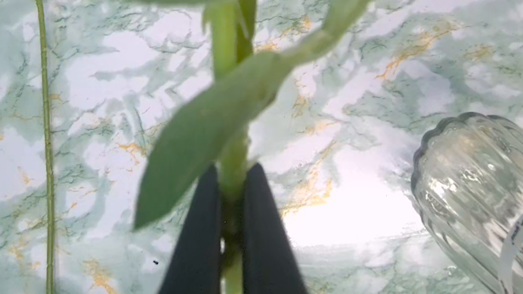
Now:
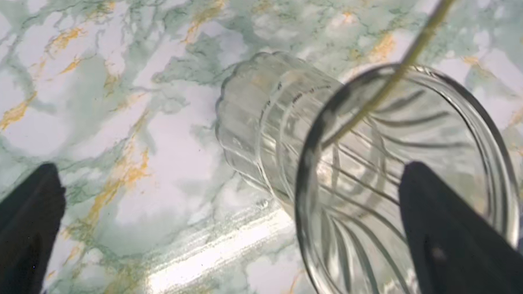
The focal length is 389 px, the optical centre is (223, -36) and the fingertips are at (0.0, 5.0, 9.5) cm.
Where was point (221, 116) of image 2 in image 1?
[421, 172]
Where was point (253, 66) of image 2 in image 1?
[468, 129]
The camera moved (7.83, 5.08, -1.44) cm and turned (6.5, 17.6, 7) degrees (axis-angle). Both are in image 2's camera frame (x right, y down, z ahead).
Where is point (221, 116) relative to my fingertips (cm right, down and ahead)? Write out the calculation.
Match in image 1: (421, 172)
Lens distortion: small
With the camera's turn undone = (421, 172) rotated by (-6.5, -17.6, -7) degrees = (319, 187)
Parallax in x = 319 - 221 = 98 px
Pixels from centre = 319 - 223 = 96 px
Depth = (focal length · move right - pixels from centre · move ahead) / parallax = (389 · 7.83 - 96 · (-1.44)) / 98 = (3045.87 - (-138.24)) / 98 = 3184.11 / 98 = 32.5 cm
Right of the camera ≈ -0.2 cm
Down from the camera ≈ 12.0 cm
From the fingertips = (right, down, depth) - fingertips = (-0.2, 12.0, 32.5) - (0.0, 5.0, 9.5) = (-0.2, 7.0, 23.0) cm
Between the fingers? no
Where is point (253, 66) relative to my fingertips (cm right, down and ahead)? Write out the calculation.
Match in image 1: (468, 129)
Lens distortion: small
With the camera's turn undone = (468, 129) rotated by (-6.5, -17.6, -7) degrees = (350, 135)
Parallax in x = 350 - 253 = 97 px
Pixels from centre = 350 - 223 = 127 px
Depth = (focal length · move right - pixels from centre · move ahead) / parallax = (389 · 7.83 - 127 · (-1.44)) / 97 = (3045.87 - (-182.88)) / 97 = 3228.75 / 97 = 33.3 cm
Right of the camera ≈ 2.5 cm
Down from the camera ≈ 8.2 cm
From the fingertips = (right, down, depth) - fingertips = (2.5, 8.2, 33.3) - (0.0, 5.0, 9.5) = (2.5, 3.2, 23.8) cm
Between the fingers? no
